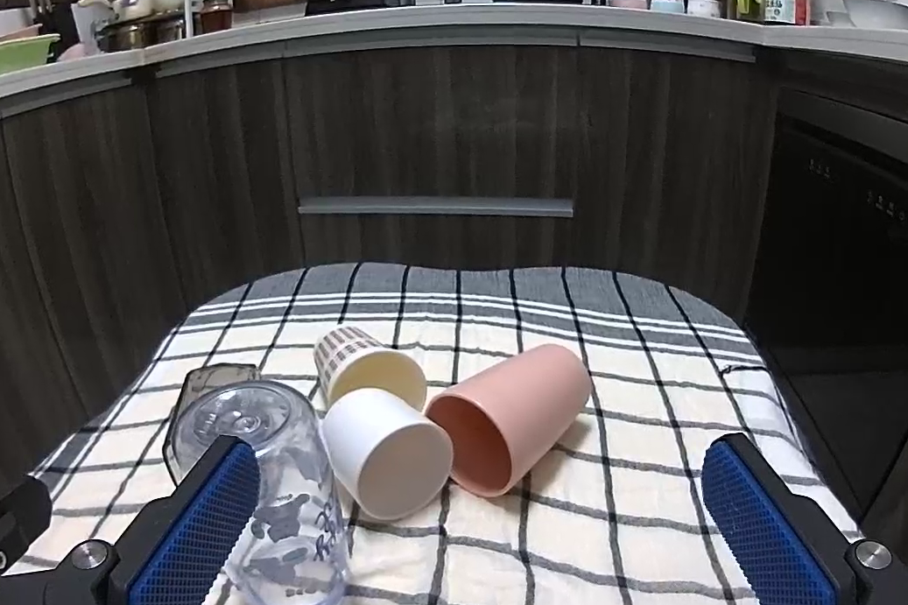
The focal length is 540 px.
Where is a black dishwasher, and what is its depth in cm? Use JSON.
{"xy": [866, 278], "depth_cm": 62.1}
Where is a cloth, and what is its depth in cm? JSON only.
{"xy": [515, 602], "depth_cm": 25.3}
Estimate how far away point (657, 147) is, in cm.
100.1
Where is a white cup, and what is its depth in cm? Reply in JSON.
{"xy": [390, 455], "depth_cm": 29.0}
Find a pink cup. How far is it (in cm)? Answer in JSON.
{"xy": [508, 418], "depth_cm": 30.4}
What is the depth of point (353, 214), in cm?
112.3
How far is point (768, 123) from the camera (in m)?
0.941
